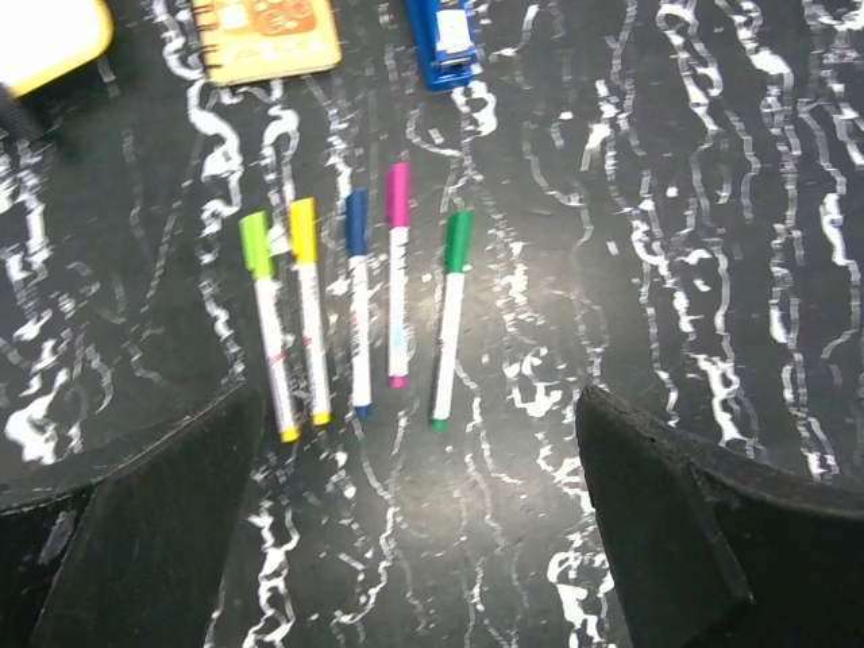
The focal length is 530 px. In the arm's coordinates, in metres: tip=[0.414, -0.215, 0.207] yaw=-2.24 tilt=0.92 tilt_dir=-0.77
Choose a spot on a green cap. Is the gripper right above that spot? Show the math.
Green cap: at (253, 226)
Spot straight below the gripper: (384, 369)
Error right in the picture ≈ -0.082 m
Error up in the picture ≈ 0.088 m
Picture right, in the arm's axes = (cos(yaw), sin(yaw)) = (cos(-2.24), sin(-2.24)) = (-0.620, -0.784)
Picture up, in the arm's axes = (-sin(yaw), cos(yaw)) = (0.784, -0.620)
Move = error right · picture right + error up · picture up = -0.082 · (-0.620, -0.784) + 0.088 · (0.784, -0.620) = (0.120, 0.010) m
Target = tip + move = (0.414, -0.215) + (0.120, 0.010) = (0.534, -0.205) m
Length of the move = √(0.120² + 0.010²) = 0.120 m
Lined up (within 0.02 m)? 0.120 ≥ 0.02, so no
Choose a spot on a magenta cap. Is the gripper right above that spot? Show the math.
Magenta cap: at (397, 181)
Spot straight below the gripper: (384, 369)
Error right in the picture ≈ 0.007 m
Error up in the picture ≈ 0.119 m
Picture right, in the arm's axes = (cos(yaw), sin(yaw)) = (cos(-2.24), sin(-2.24)) = (-0.620, -0.784)
Picture up, in the arm's axes = (-sin(yaw), cos(yaw)) = (0.784, -0.620)
Move = error right · picture right + error up · picture up = 0.007 · (-0.620, -0.784) + 0.119 · (0.784, -0.620) = (0.089, -0.079) m
Target = tip + move = (0.414, -0.215) + (0.089, -0.079) = (0.503, -0.294) m
Length of the move = √(0.089² + (-0.079)²) = 0.119 m
Lined up (within 0.02 m)? 0.119 ≥ 0.02, so no
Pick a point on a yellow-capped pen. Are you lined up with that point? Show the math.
Yellow-capped pen: at (301, 215)
Spot straight below the gripper: (384, 369)
Error right in the picture ≈ -0.052 m
Error up in the picture ≈ 0.095 m
Picture right, in the arm's axes = (cos(yaw), sin(yaw)) = (cos(-2.24), sin(-2.24)) = (-0.620, -0.784)
Picture up, in the arm's axes = (-sin(yaw), cos(yaw)) = (0.784, -0.620)
Move = error right · picture right + error up · picture up = -0.052 · (-0.620, -0.784) + 0.095 · (0.784, -0.620) = (0.107, -0.018) m
Target = tip + move = (0.414, -0.215) + (0.107, -0.018) = (0.521, -0.233) m
Length of the move = √(0.107² + (-0.018)²) = 0.109 m
Lined up (within 0.02 m)? 0.109 ≥ 0.02, so no
